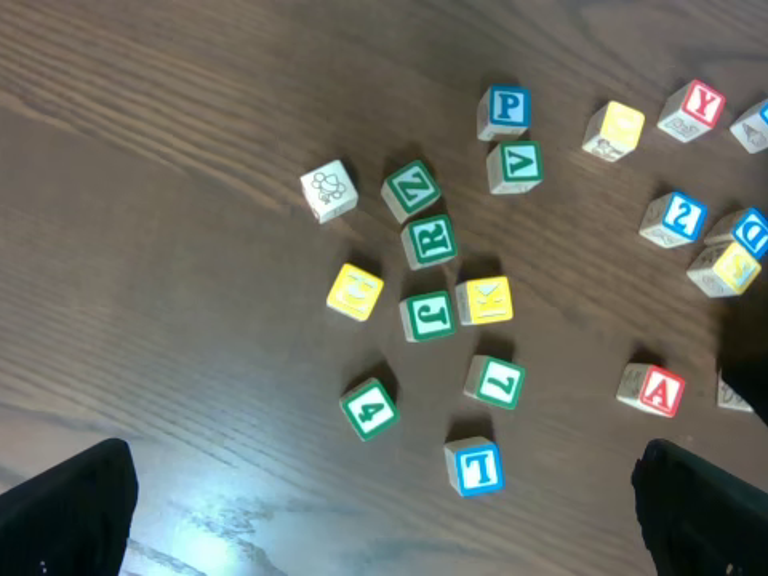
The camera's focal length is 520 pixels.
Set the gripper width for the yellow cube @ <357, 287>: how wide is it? 3.0 centimeters.
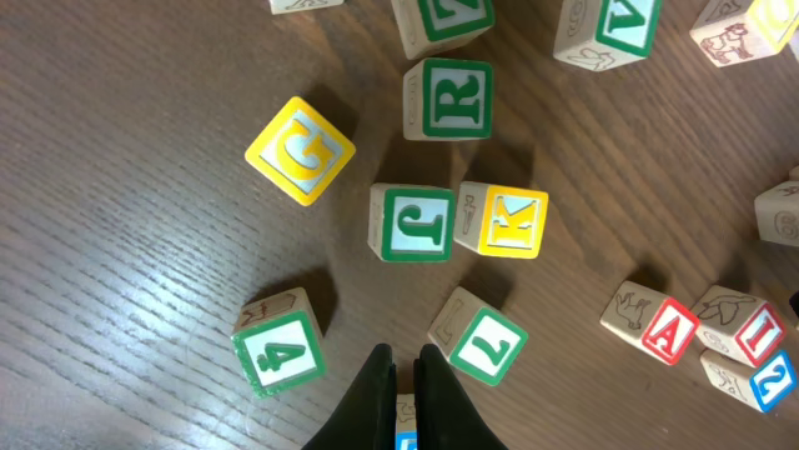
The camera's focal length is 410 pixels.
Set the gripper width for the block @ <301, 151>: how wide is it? 2.9 centimeters.
